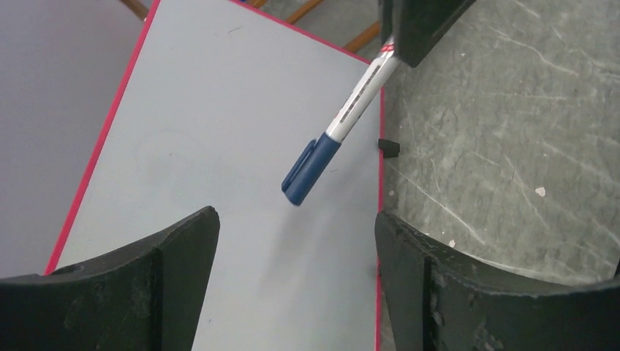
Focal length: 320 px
Point (463, 60) sits deeper in the scene than point (509, 145), by 70 millimetres.
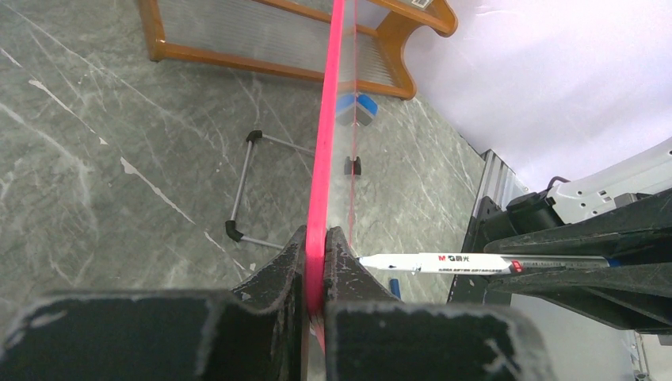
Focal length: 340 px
Point (570, 128) sits deeper in the scene than point (75, 52), by 365 millimetres.
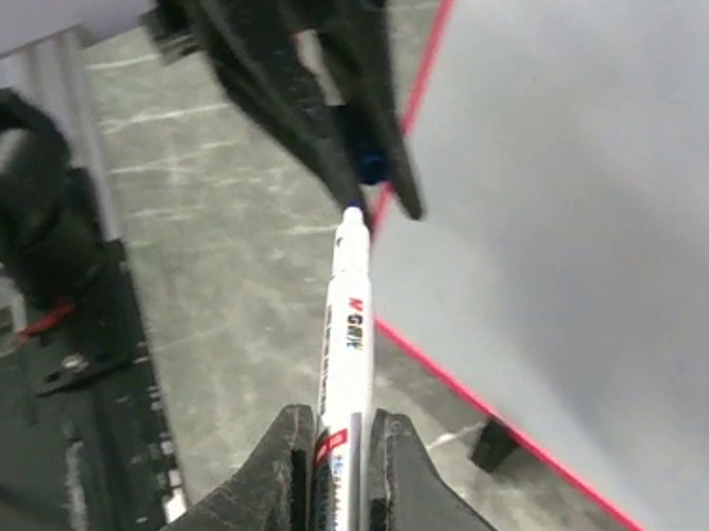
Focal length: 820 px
Point (95, 136) sits deeper in the scene than point (230, 377), by 165 millimetres.
